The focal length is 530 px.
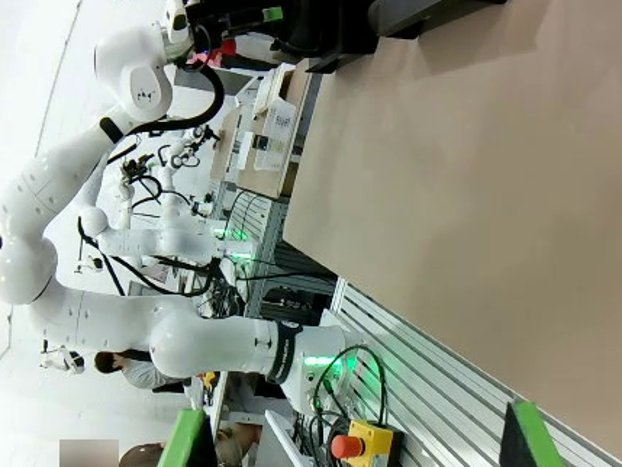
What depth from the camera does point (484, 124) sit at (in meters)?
0.532

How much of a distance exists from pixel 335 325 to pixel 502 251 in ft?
2.276

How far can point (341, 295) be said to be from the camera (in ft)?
3.752

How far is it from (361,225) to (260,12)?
1.412 ft

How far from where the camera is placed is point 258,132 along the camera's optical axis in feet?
7.782

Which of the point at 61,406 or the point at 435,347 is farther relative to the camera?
the point at 61,406

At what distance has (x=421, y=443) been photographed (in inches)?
28.87

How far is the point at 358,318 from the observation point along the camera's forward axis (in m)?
1.031

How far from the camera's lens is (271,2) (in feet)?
2.923

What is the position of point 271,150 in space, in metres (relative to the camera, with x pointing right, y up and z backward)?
(-0.158, 0.336, -2.091)

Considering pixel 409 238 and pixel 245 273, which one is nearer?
pixel 409 238

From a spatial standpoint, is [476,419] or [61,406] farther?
[61,406]

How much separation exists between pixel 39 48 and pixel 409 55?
15.724ft

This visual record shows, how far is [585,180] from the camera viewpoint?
1.240 feet

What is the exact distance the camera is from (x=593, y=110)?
38.1 cm

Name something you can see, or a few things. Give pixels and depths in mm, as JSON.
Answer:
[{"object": "table", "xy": [571, 205], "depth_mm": 387}]

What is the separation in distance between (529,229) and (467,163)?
142 millimetres

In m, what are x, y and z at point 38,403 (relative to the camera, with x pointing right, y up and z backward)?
(-2.192, -1.309, -3.641)
